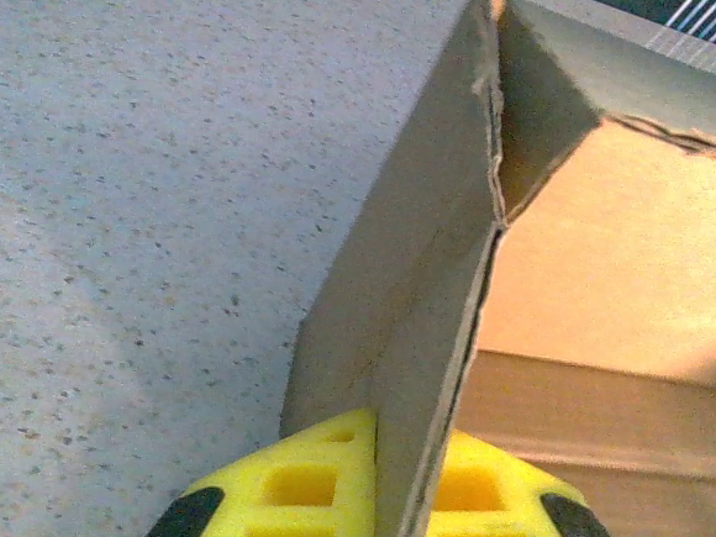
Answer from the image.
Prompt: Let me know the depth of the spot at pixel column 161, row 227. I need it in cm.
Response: 21.6 centimeters

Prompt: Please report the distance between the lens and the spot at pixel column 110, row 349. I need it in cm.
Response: 18.4 centimeters

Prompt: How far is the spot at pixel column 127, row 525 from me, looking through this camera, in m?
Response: 0.159 meters

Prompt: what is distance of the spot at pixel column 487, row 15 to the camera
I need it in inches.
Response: 3.2 inches

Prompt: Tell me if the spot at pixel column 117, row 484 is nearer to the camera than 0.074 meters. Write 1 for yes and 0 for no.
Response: 0

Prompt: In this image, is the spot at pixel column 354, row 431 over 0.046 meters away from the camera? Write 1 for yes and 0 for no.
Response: 1

